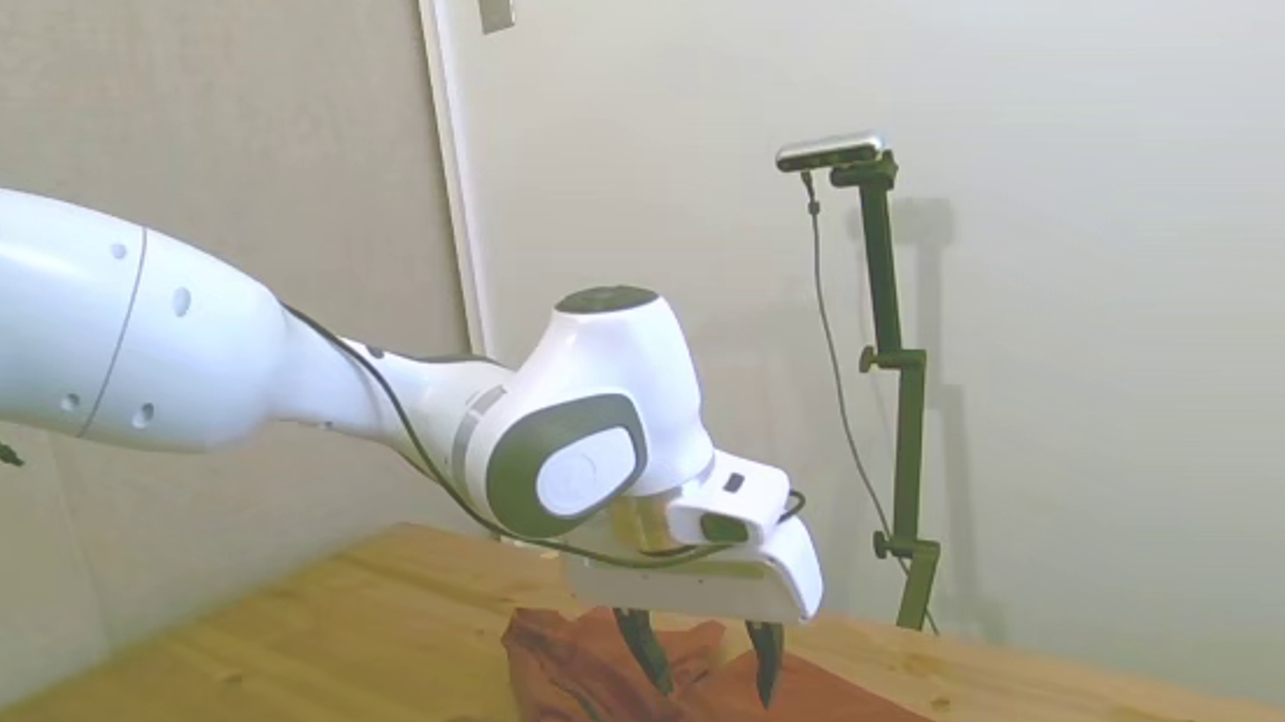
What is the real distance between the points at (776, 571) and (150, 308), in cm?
42.7
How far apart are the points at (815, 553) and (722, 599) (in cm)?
7.5
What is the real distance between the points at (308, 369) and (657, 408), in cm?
22.1
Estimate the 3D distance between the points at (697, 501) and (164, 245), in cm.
36.2
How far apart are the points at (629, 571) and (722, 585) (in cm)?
7.4
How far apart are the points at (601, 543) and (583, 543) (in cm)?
1.7
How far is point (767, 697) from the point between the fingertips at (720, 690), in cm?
4.8
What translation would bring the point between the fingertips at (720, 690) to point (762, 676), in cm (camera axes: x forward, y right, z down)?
-4.7, 2.2, -2.4
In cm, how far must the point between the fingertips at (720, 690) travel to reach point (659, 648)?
5.9
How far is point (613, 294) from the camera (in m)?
0.59
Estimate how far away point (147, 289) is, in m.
0.42
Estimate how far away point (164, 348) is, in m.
0.42
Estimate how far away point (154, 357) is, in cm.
41.7
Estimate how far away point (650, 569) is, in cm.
68.3
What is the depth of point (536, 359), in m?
0.58
